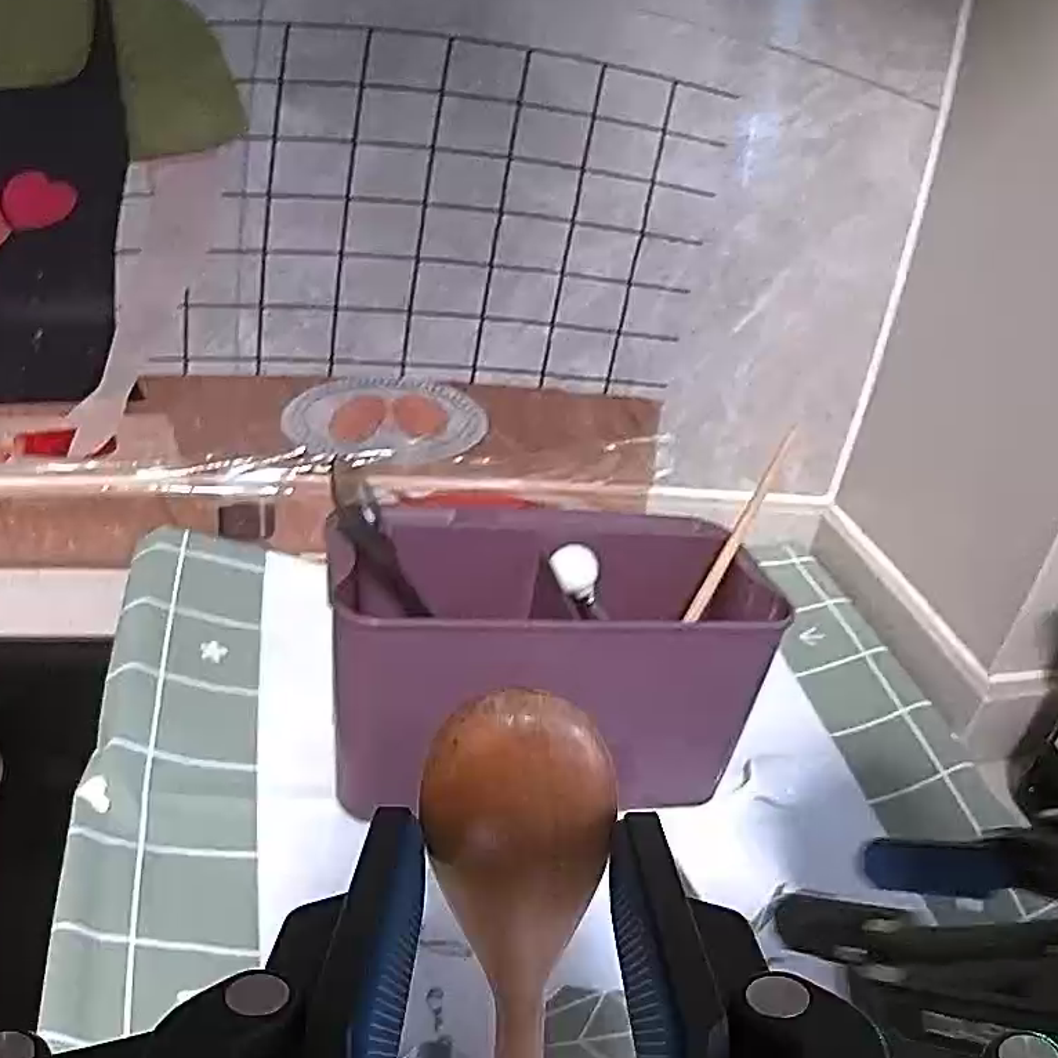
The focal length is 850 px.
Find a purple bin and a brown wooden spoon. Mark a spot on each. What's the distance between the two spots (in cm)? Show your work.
Purple bin: pixel (665, 688), depth ~ 34.4 cm
Brown wooden spoon: pixel (520, 775), depth ~ 12.2 cm
Offset in the image plane ~ 6.2 cm
Depth offset = 34.4 - 12.2 = 22.2 cm
Total distance = sqrt(offset in the image plane**2 + depth offset**2) = sqrt(6.2**2 + 22.2**2) = 23.0 cm
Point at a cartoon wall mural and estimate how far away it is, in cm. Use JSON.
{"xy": [151, 95], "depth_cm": 33.9}
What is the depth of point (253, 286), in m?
0.41
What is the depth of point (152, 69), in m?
0.33
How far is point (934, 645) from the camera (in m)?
0.46
